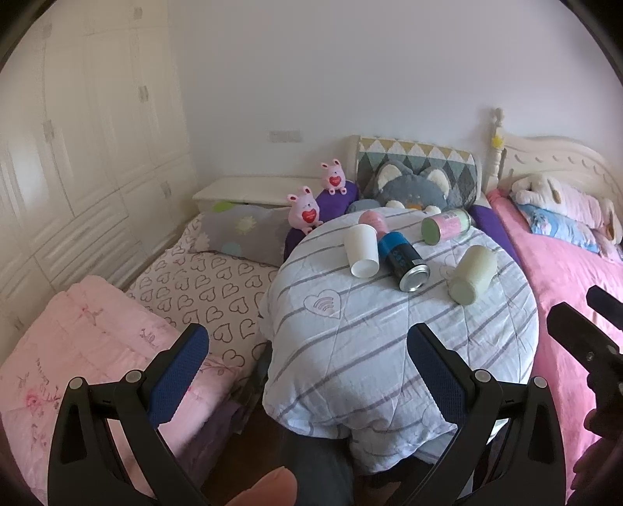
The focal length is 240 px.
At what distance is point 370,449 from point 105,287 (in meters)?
1.170

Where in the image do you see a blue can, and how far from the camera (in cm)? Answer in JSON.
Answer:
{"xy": [405, 260], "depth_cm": 38.8}

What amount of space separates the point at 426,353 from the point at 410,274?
31.4 centimetres

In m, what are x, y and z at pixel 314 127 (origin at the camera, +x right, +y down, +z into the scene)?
(0.049, -0.812, 1.354)

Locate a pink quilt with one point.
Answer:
(78, 350)

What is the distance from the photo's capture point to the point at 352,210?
41.09 inches

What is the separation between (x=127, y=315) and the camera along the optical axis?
26.93 inches

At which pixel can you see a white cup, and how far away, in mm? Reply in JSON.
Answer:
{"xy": [362, 250], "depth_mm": 421}

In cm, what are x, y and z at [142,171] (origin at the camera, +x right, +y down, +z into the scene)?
(-120.9, -63.3, 138.6)

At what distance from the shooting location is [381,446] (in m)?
0.271

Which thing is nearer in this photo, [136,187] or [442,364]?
[442,364]

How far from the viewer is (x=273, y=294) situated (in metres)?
0.461

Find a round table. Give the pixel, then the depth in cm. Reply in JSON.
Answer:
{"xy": [370, 350], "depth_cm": 31.9}

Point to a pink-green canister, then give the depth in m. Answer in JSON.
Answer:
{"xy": [446, 228], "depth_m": 0.471}

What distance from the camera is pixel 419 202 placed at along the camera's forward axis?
99.4cm

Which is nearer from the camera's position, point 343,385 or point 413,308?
point 343,385

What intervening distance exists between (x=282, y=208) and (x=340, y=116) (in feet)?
2.180

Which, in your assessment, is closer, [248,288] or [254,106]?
[248,288]

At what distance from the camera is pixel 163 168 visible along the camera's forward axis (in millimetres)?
1561

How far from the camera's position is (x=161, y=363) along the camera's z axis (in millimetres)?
71

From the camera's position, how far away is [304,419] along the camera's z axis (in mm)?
355

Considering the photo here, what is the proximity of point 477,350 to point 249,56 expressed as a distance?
72.87 inches

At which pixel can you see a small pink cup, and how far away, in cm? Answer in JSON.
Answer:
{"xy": [372, 218], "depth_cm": 49.9}
